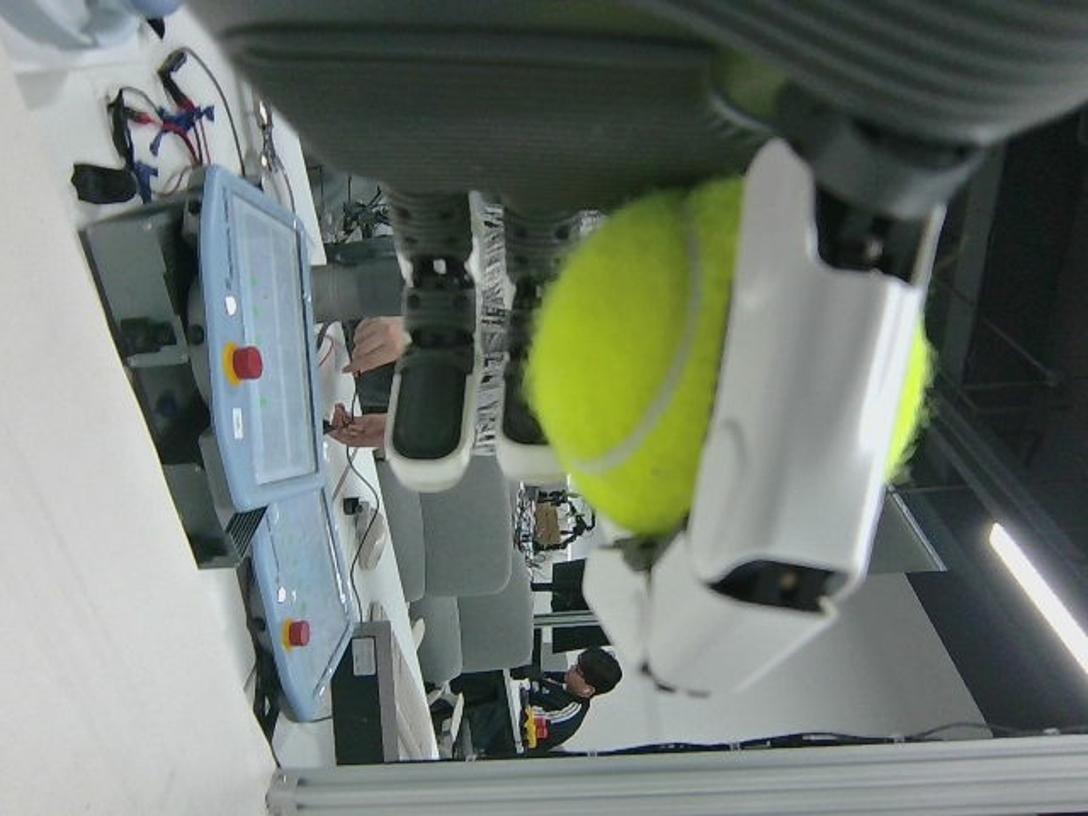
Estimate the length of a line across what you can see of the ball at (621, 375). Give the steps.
Real span ~ 4.0 cm
Opposite edges: (601, 510), (650, 194)
Span in pixels = sqrt((650 - 601)**2 + (510 - 194)**2) = 320 px
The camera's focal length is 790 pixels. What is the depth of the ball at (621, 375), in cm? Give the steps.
Depth = focal length * real span / span in pixels = 790 * 4.0 / 320 = 9.9 cm
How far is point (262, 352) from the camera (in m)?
0.651
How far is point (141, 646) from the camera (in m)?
0.500
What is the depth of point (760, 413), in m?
0.076
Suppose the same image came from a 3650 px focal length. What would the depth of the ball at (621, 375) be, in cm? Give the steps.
Depth = focal length * real span / span in pixels = 3650 * 4.0 / 320 = 45.6 cm
